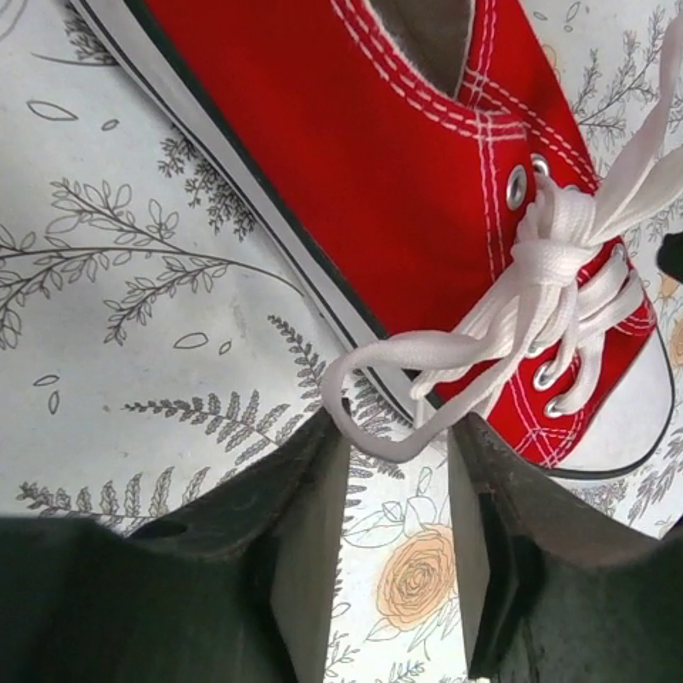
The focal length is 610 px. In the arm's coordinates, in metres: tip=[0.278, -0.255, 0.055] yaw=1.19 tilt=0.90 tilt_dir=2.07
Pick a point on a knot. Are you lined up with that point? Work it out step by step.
Knot: at (545, 263)
Where the gripper would land if lowered vertically: (312, 386)
Gap right in the picture: about 0.018 m
Gap up in the picture: about 0.039 m
Picture right, in the arm's axes = (cos(yaw), sin(yaw)) = (cos(1.19), sin(1.19)) = (0.372, 0.928)
Picture up, in the arm's axes = (-sin(yaw), cos(yaw)) = (-0.928, 0.372)
Move = gap right * picture right + gap up * picture up = 0.018 * (0.372, 0.928) + 0.039 * (-0.928, 0.372) = (-0.029, 0.031) m
New position = tip + move = (0.278, -0.255) + (-0.029, 0.031) = (0.249, -0.224) m
Distance to move = sqrt((-0.029)^2 + 0.031^2) = 0.042 m
Lined up (within 0.02 m)? 0.042 >= 0.02, so no
